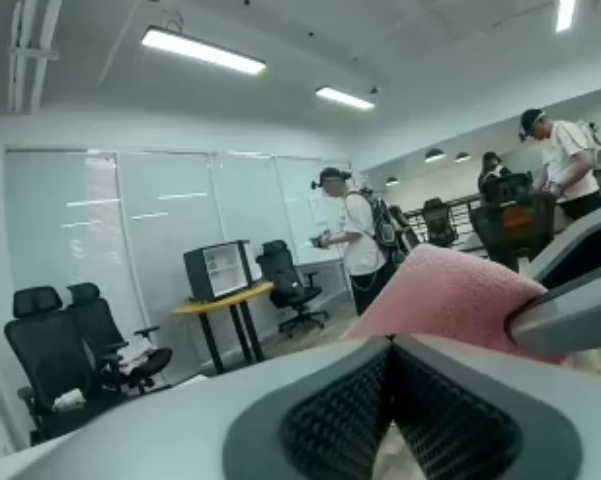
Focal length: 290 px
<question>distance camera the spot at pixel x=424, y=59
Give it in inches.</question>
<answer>169.4 in</answer>
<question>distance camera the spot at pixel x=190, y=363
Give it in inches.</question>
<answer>127.2 in</answer>
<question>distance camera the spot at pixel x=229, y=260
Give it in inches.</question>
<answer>119.6 in</answer>
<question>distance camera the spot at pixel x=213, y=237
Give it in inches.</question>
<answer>145.6 in</answer>
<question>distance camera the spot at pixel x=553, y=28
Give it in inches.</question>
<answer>114.2 in</answer>
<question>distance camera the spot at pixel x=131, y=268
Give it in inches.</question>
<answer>118.2 in</answer>
